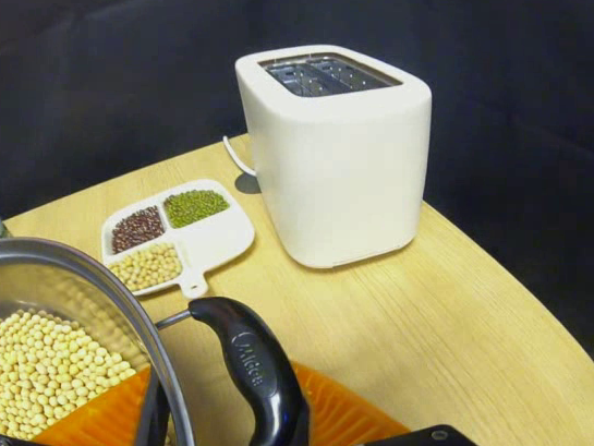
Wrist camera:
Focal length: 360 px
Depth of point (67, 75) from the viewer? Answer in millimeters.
Around 415 mm.
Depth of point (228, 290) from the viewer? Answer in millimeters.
Around 298 mm.
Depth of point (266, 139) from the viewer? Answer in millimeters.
Around 260 mm.
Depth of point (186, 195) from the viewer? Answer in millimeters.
Around 399 mm.
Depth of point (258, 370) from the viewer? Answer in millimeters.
Around 112 mm.
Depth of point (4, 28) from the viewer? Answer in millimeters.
Around 309 mm.
